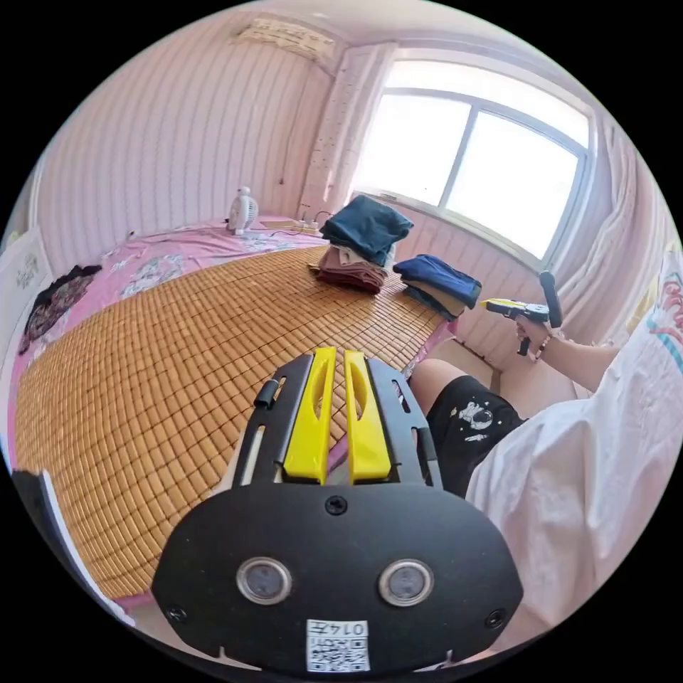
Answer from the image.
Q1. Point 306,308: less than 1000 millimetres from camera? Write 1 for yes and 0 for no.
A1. 1

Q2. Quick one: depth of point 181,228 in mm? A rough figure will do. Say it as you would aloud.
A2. One thousand fifty-six millimetres

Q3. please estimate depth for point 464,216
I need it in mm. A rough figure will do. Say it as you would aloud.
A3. One thousand one hundred sixty-four millimetres

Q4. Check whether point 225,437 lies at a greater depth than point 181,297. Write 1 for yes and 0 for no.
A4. 0

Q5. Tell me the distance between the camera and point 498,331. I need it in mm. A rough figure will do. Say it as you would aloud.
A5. One thousand three hundred sixty-six millimetres

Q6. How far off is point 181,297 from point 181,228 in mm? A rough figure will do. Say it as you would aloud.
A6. One thousand one hundred eighty millimetres

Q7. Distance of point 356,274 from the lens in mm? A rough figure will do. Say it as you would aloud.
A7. Six hundred ninety-two millimetres

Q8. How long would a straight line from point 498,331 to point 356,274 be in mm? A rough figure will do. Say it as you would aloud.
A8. One thousand four hundred fifteen millimetres

